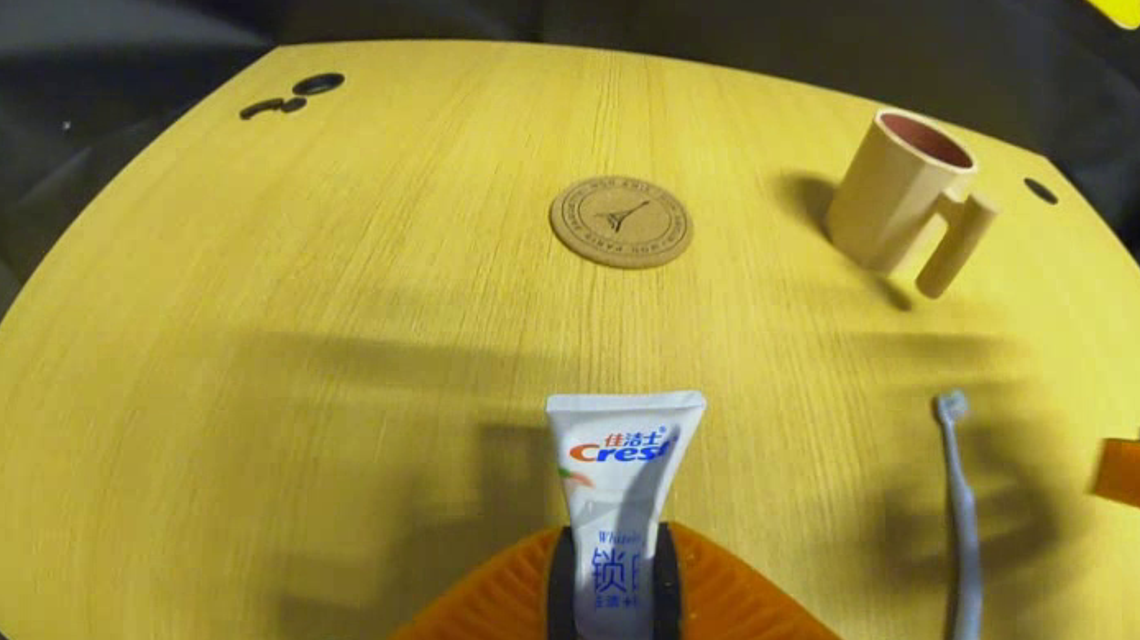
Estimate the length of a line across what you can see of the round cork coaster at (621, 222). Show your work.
Actual span: about 9.0 cm
Edge pixels: (551, 222), (692, 222)
Span in the image = 692 - 551 = 141 px
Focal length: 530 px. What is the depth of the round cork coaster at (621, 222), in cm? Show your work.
Distance = focal length * actual span / span in the image = 530 * 9.0 / 141 = 33.8 cm
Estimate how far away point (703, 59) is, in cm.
51.8
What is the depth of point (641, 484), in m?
0.142
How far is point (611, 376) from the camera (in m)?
0.247
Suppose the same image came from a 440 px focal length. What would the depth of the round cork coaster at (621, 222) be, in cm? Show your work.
Distance = focal length * actual span / span in the image = 440 * 9.0 / 141 = 28.1 cm
